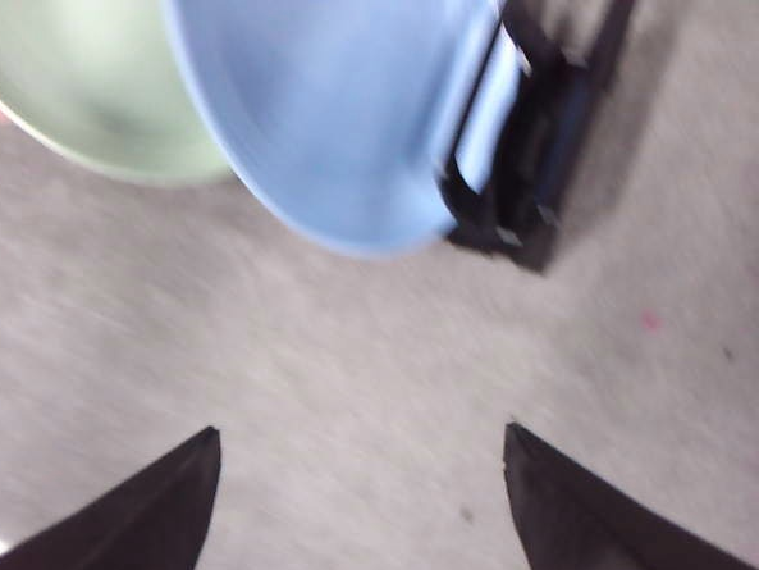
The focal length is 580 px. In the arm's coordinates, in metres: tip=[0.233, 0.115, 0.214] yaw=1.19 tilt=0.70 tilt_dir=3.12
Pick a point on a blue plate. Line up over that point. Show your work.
Blue plate: pixel (323, 114)
Spot straight below the gripper: (461, 460)
Gap right in the image ≈ -0.053 m
Gap up in the image ≈ 0.163 m
Image right, in the arm's axes = (cos(yaw), sin(yaw)) = (cos(1.19), sin(1.19)) = (0.372, 0.928)
Image up, in the arm's axes = (-sin(yaw), cos(yaw)) = (-0.928, 0.372)
Move = gap right × image right + gap up × image up = -0.053 × (0.372, 0.928) + 0.163 × (-0.928, 0.372) = (-0.171, 0.011) m
Target = tip + move = (0.233, 0.115) + (-0.171, 0.011) = (0.062, 0.126) m
Distance to move = √((-0.171)² + 0.011²) = 0.171 m
Lined up before the move (within 0.02 m)? 0.171 ≥ 0.02, so no
